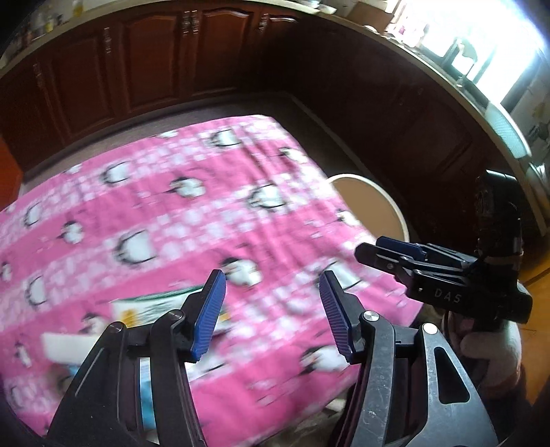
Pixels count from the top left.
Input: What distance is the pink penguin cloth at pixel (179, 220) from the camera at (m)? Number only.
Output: 0.253
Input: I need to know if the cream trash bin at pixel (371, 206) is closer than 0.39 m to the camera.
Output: no
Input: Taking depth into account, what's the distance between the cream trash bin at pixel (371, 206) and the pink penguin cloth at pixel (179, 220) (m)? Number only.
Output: 0.489
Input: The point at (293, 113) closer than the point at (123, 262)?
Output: no
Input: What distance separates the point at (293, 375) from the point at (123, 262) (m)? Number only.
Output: 0.228
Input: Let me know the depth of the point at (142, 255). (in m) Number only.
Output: 0.220
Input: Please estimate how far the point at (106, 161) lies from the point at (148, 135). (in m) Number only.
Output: 0.937
